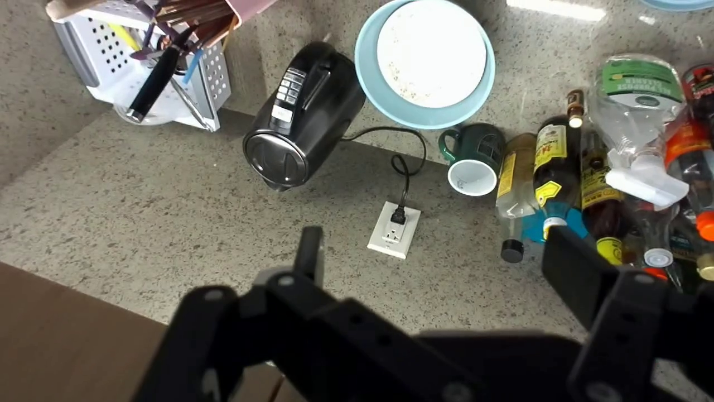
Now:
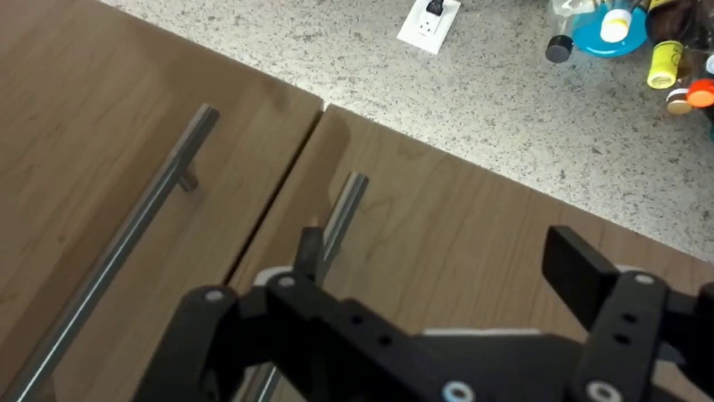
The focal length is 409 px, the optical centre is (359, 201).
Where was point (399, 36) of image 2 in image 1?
[369, 245]
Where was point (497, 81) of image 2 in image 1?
[465, 279]
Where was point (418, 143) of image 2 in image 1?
out of view
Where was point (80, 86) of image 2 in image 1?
[47, 384]
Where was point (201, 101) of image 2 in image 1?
hidden
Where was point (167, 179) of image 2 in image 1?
out of view
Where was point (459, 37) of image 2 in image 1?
[423, 241]
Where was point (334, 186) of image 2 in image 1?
out of view
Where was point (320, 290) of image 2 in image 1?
on the gripper
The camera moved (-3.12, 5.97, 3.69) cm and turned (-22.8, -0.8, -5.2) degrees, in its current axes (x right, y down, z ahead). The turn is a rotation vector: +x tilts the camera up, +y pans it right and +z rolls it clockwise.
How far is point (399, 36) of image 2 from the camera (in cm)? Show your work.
In image 1: (369, 245)
Lens distortion: small
Corrected for the turn = (369, 245) rotated by (22.8, 0.8, 5.2) degrees = (379, 80)
Parallax in y = 80 - 36 = 44 px
Pixels from centre = 80 - 201 = -121 px
Depth = (focal length × move down - pixels from centre × move ahead) / parallax = (409 × 5.97 - (-121) × 3.69) / 44 = (2441.73 - (-446.49)) / 44 = 2888.22 / 44 = 65.6 cm
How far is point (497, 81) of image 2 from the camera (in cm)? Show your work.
In image 1: (465, 279)
Lens distortion: small
Corrected for the turn = (465, 279) rotated by (22.8, 0.8, 5.2) degrees = (471, 124)
Parallax in y = 124 - 81 = 43 px
Pixels from centre = 124 - 201 = -77 px
Depth = (focal length × move down - pixels from centre × move ahead) / parallax = (409 × 5.97 - (-77) × 3.69) / 43 = (2441.73 - (-284.13)) / 43 = 2725.86 / 43 = 63.4 cm
